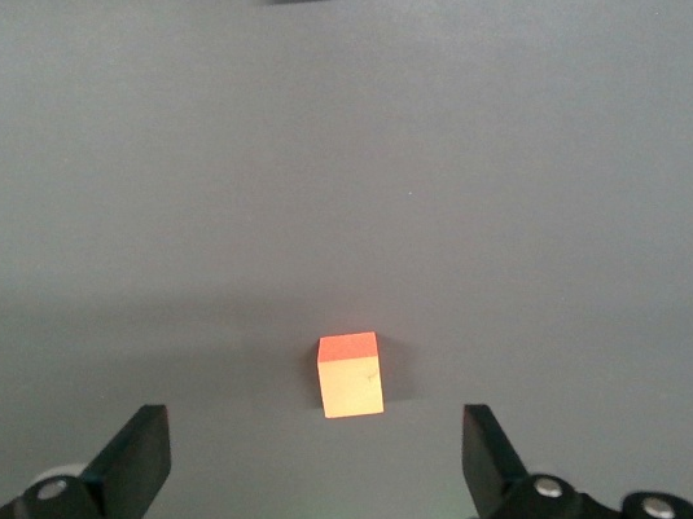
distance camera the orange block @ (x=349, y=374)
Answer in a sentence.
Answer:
Along the camera's viewing axis, the orange block @ (x=349, y=374) is 20.1 inches out.
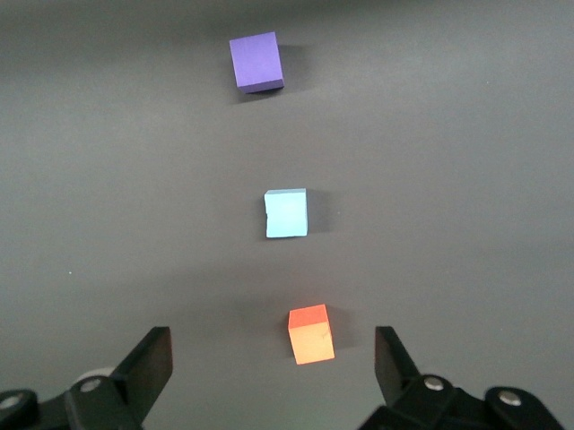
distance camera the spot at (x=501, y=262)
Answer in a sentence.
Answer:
Along the camera's viewing axis, the spot at (x=501, y=262) is 22.0 inches out.
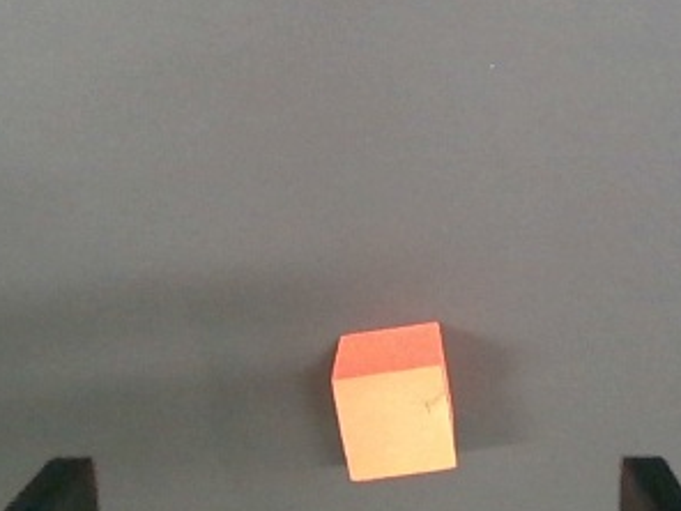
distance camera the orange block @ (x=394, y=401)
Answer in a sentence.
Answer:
Along the camera's viewing axis, the orange block @ (x=394, y=401) is 19.7 inches out.
